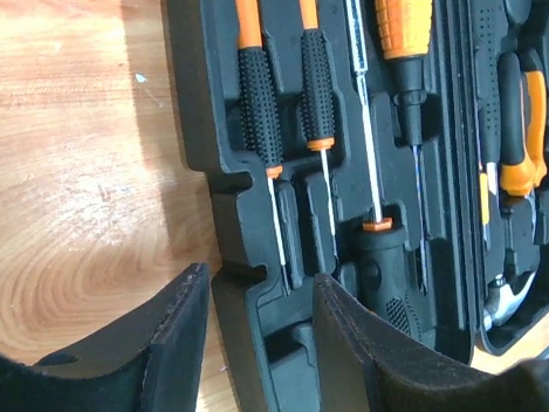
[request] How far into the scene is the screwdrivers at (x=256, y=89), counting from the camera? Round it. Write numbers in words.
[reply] sixteen centimetres
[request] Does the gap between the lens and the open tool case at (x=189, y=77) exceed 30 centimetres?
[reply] no
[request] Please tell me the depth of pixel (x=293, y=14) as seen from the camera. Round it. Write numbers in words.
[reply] seventeen centimetres
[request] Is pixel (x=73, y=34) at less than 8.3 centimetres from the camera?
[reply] no
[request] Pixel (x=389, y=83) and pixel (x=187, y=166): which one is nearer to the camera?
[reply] pixel (x=187, y=166)
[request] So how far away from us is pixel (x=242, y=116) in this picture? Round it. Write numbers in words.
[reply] seventeen centimetres
